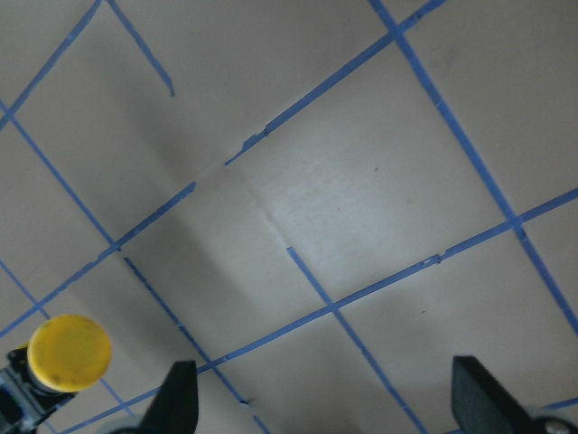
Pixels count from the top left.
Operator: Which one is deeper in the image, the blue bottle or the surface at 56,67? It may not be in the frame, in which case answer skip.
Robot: skip
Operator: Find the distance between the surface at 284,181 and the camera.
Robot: About 51.8cm.
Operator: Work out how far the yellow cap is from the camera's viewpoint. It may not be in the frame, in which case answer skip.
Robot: About 32.6cm.
